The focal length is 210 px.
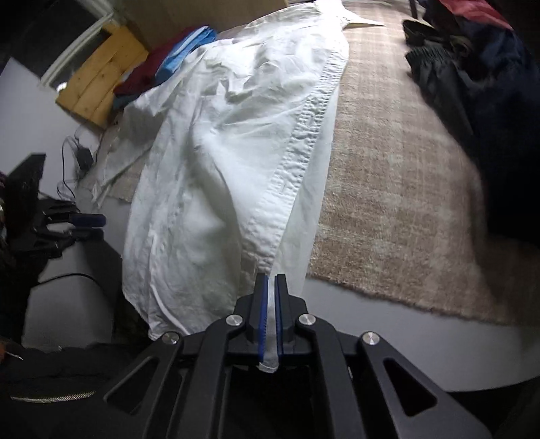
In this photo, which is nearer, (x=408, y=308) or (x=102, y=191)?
(x=408, y=308)

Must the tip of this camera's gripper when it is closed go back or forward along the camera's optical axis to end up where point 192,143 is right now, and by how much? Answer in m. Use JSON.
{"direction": "forward", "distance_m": 0.043}

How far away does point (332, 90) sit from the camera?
0.18 m

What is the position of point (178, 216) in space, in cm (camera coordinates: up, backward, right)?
(0.7, -15.7, -7.4)

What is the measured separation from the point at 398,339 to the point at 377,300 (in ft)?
0.12

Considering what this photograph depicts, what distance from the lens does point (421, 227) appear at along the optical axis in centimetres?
13.0

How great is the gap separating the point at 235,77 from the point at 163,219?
187mm

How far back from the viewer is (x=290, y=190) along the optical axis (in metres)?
0.14

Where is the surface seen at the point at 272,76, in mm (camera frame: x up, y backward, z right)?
(162, -184, 4)

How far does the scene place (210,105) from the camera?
193mm

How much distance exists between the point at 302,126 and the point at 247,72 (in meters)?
0.13

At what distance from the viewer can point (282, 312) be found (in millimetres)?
81

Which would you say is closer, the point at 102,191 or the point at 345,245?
the point at 345,245

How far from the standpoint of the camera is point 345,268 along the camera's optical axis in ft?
0.48

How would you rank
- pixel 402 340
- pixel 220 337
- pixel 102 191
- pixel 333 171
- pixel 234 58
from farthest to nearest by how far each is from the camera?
pixel 102 191 > pixel 234 58 > pixel 333 171 > pixel 402 340 > pixel 220 337

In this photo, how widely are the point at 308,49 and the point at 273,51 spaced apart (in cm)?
4.8

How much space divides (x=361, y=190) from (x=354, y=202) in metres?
0.01

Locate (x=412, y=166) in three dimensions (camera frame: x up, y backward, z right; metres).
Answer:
(0.050, -0.144, 0.124)

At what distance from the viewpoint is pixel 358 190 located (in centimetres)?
15.8

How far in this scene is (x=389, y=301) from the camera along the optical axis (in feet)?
0.42

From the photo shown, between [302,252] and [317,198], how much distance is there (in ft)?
0.14

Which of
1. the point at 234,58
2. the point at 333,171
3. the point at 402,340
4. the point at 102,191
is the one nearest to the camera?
the point at 402,340

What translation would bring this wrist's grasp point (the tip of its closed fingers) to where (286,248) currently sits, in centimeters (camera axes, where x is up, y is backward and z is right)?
(2.0, -2.1, 1.1)

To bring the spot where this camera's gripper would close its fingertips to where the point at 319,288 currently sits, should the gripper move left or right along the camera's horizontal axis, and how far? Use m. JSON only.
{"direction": "right", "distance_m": 0.037}

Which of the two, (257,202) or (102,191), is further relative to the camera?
(102,191)

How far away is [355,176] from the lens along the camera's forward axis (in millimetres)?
163

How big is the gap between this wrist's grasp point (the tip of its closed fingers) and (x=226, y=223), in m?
0.05
